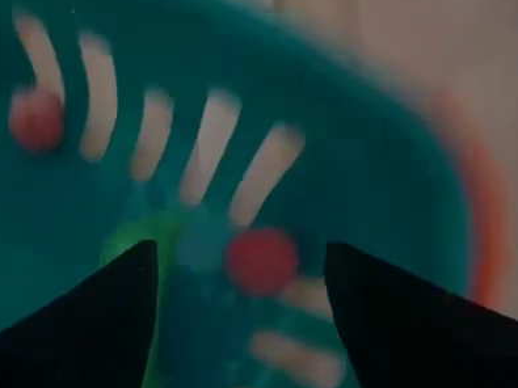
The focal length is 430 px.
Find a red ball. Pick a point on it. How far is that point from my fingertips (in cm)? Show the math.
Where the fingertips would meet: pixel (243, 264), depth ≈ 11.0 cm
Red ball: pixel (261, 262), depth ≈ 19.6 cm
Ahead = object depth - fingertip depth = 19.6 - 11.0 = 8.6 cm
Right of the fingertips ≈ 1.7 cm
Down from the fingertips ≈ 1.4 cm
Distance = √(ahead² + right² + down²) = √(8.6² + 1.7² + 1.4²) = 8.9 cm
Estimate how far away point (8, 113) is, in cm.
19.3
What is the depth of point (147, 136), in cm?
20.4
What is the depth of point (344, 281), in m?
0.094
